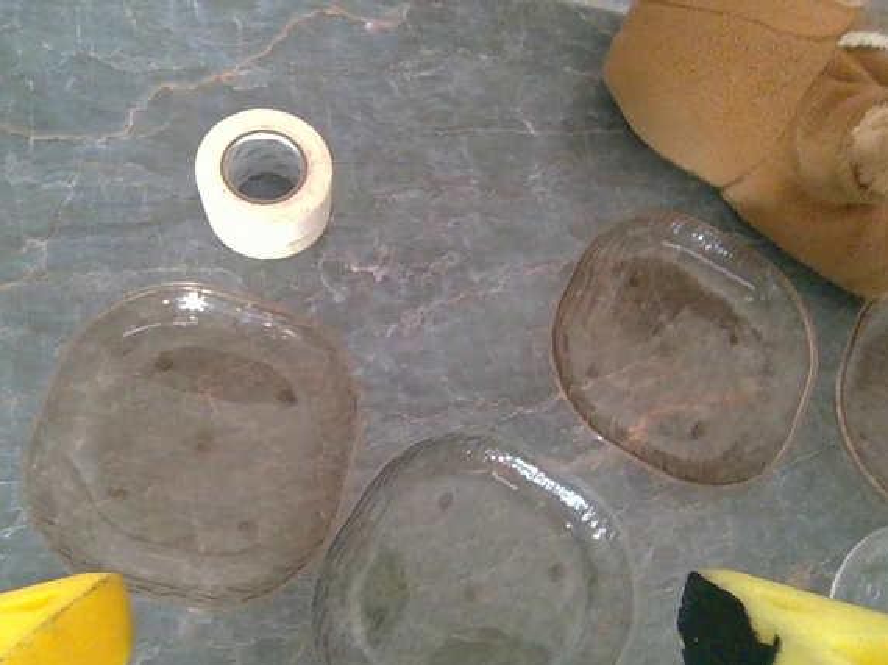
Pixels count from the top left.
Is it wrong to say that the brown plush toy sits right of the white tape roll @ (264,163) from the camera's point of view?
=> no
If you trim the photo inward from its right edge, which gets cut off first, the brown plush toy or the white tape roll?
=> the brown plush toy
